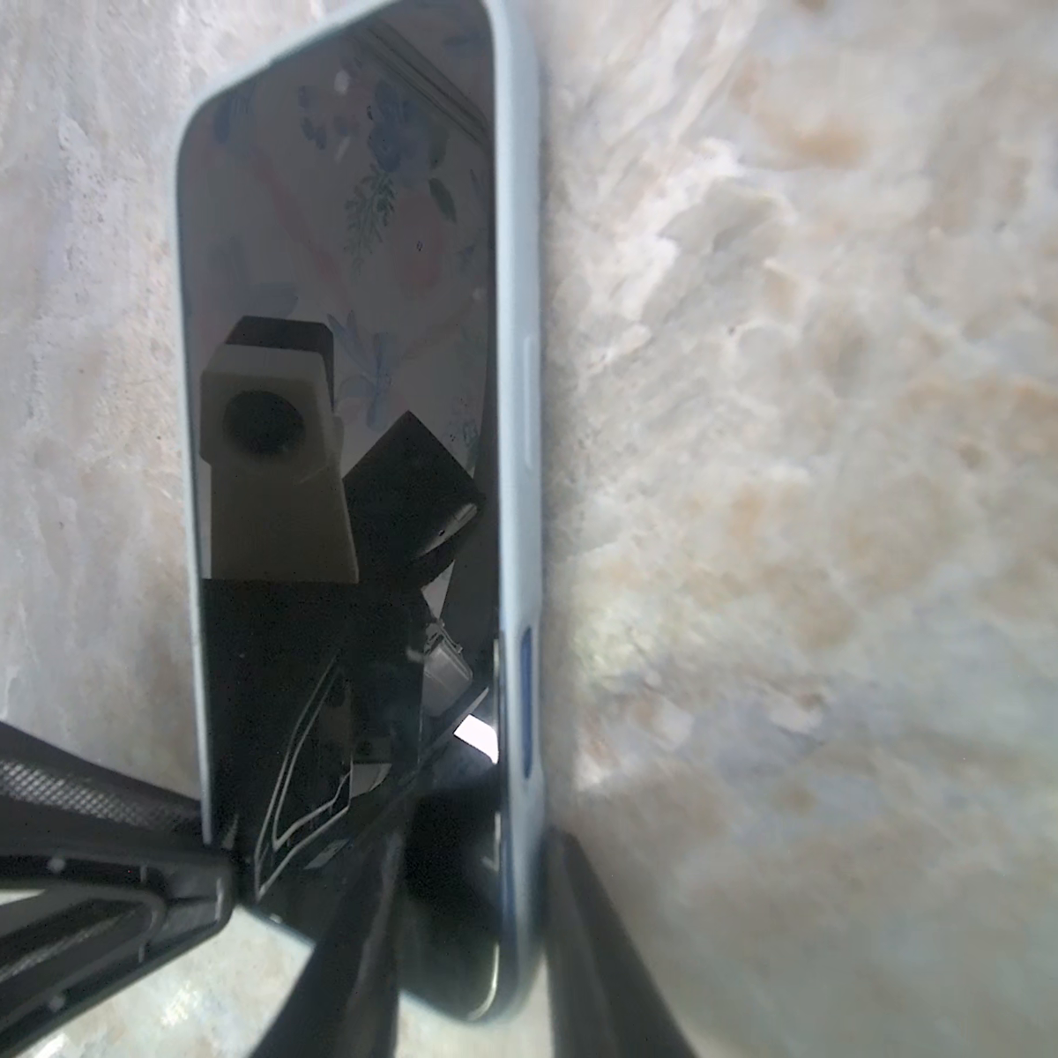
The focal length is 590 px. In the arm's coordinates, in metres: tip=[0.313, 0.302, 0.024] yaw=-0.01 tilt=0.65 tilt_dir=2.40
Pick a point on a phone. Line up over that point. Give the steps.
Phone: pixel (361, 152)
Spot straight below the gripper: (465, 868)
Gap right in the image ≈ -0.017 m
Gap up in the image ≈ 0.107 m
Image right, in the arm's axes = (cos(yaw), sin(yaw)) = (cos(-0.01), sin(-0.01)) = (1.000, -0.010)
Image up, in the arm's axes = (-sin(yaw), cos(yaw)) = (0.010, 1.000)
Move = gap right · image right + gap up · image up = -0.017 · (1.000, -0.010) + 0.107 · (0.010, 1.000) = (-0.016, 0.107) m
Goal = tip + move = (0.313, 0.302) + (-0.016, 0.107) = (0.297, 0.409) m
Distance to move = √((-0.016)² + 0.107²) = 0.108 m
Lined up to begin with (within 0.02 m)? 0.108 ≥ 0.02, so no
